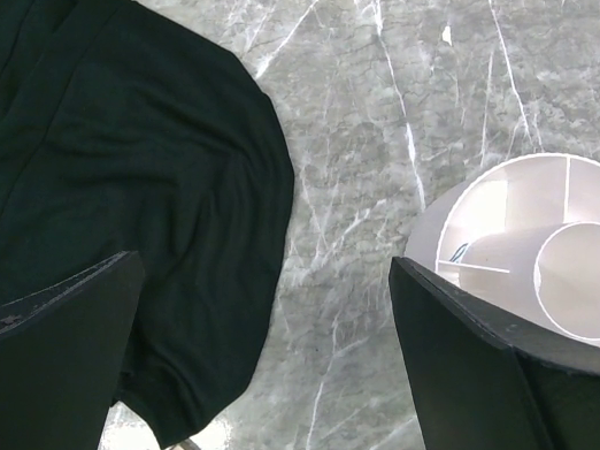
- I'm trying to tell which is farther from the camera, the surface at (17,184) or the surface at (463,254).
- The surface at (463,254)
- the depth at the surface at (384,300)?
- 35.1cm
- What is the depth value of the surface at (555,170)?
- 27.6cm
